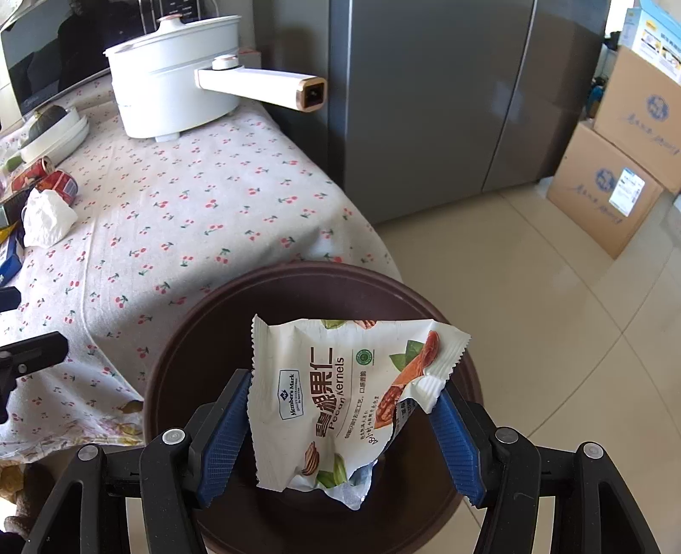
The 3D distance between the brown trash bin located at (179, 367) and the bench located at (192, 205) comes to 16.2 centimetres.
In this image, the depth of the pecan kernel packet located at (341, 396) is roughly 9.4 centimetres.
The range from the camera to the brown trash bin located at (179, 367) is 23.7 centimetres.
